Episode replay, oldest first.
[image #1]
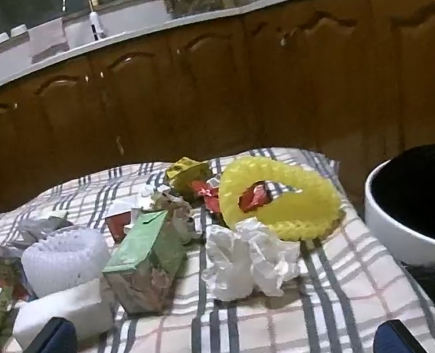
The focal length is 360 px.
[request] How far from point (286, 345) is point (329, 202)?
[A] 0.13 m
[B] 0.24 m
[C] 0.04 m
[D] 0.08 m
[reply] A
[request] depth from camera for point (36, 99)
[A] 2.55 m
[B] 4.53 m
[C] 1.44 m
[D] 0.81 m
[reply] C
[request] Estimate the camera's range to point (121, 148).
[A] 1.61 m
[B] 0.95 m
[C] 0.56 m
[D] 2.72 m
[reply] A
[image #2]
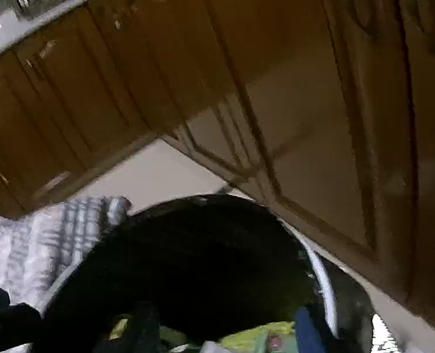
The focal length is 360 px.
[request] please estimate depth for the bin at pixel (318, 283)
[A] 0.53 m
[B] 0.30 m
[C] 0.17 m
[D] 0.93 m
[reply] C
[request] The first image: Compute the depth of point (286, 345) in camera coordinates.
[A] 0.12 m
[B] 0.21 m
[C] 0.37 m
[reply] B
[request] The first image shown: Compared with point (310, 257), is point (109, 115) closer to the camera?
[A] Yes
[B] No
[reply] B
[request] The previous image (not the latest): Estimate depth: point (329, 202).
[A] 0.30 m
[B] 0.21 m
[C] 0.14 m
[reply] A
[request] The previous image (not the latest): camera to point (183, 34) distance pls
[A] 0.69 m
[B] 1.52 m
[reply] B
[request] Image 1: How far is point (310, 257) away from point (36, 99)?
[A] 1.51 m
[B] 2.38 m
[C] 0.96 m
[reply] A
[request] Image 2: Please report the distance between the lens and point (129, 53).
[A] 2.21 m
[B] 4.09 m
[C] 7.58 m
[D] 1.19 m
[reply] D
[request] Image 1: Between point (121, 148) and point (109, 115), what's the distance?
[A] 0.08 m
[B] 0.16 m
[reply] B
